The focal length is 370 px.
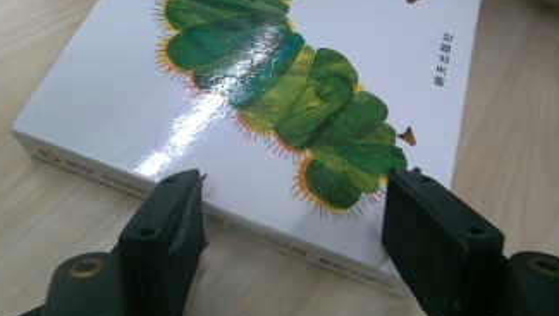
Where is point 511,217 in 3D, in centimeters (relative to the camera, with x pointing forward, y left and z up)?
(15.2, -9.2, -2.4)

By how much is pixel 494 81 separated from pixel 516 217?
0.08m

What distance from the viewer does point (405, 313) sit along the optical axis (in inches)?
4.71

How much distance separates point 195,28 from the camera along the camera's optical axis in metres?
0.12

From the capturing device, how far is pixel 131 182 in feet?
0.31

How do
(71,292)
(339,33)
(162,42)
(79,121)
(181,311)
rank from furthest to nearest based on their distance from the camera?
(339,33), (162,42), (79,121), (181,311), (71,292)

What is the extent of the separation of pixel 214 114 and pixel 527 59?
0.19m

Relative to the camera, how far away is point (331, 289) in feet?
0.39

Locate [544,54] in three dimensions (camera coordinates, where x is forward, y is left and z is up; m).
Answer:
(0.222, -0.149, 0.059)

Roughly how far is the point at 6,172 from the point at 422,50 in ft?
0.49

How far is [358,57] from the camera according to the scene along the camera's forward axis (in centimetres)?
13.3

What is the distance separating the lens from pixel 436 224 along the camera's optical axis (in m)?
0.07

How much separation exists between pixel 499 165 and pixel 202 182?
135 mm

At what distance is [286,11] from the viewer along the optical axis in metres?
0.14

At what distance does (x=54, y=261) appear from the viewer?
0.10m

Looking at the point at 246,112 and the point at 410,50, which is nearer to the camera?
the point at 246,112

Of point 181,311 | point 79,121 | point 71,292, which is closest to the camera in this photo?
point 71,292

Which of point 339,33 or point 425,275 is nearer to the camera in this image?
point 425,275

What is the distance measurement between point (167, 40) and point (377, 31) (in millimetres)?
78

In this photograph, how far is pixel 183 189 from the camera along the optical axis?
0.08 meters

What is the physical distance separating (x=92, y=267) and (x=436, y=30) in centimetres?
15.1

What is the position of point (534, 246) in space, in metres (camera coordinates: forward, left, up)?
(0.147, -0.098, -0.034)
